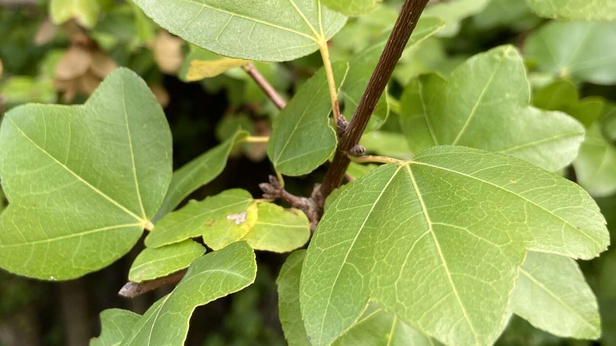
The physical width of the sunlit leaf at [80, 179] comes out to 3.9cm.
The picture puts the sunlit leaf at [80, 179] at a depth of 14.9cm.
